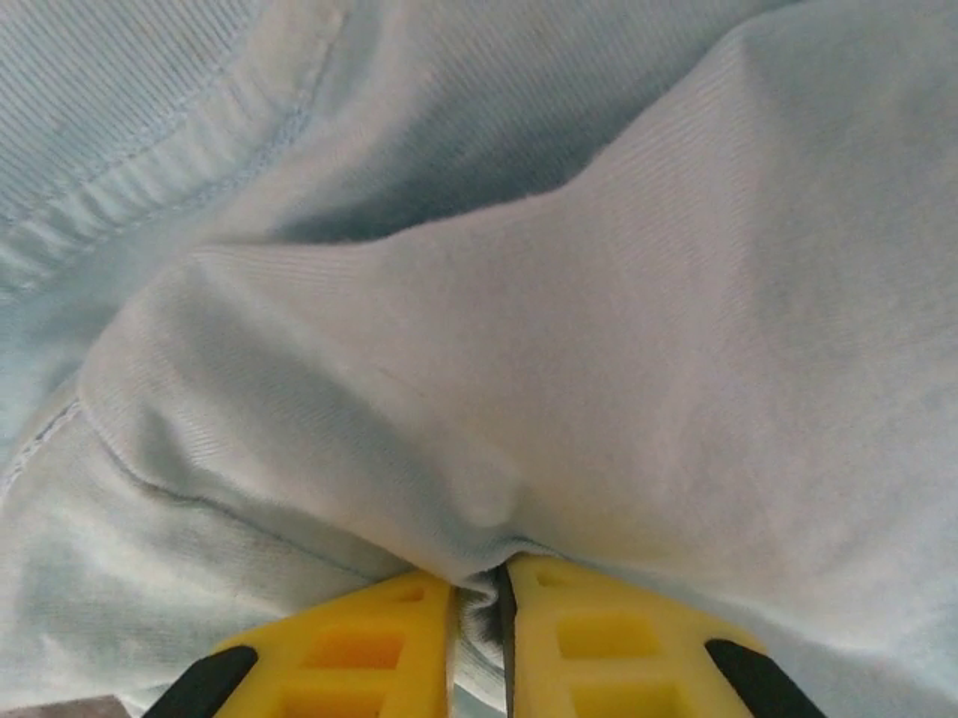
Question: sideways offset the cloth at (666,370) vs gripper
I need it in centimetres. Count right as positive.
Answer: 2.3

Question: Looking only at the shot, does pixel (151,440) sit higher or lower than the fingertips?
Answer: higher

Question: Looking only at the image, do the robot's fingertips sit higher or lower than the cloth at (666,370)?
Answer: lower

